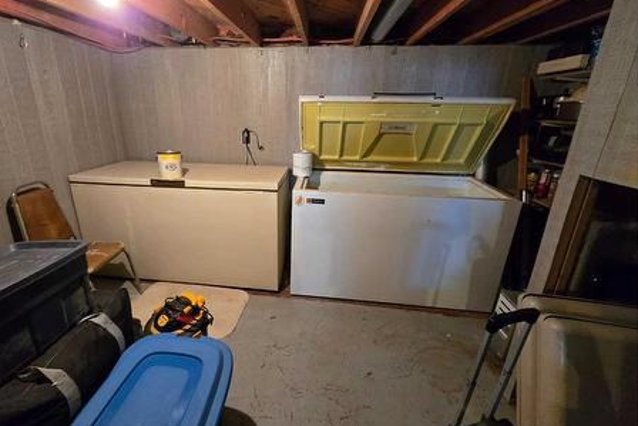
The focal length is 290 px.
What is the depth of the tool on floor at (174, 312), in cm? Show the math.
Edge pixels: (147, 320), (212, 324)
Real span: about 34.2 cm
Apparent span = sqrt((212 - 147)^2 + (324 - 320)^2) = 65 px
Distance from the camera = focal length * real span / apparent span = 290 * 34.2 / 65 = 152.6 cm
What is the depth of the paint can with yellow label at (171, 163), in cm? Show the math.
Edge pixels: (169, 150), (169, 180)
Real span: about 21.9 cm
Apparent span = 180 - 150 = 30 px
Distance from the camera = focal length * real span / apparent span = 290 * 21.9 / 30 = 211.7 cm
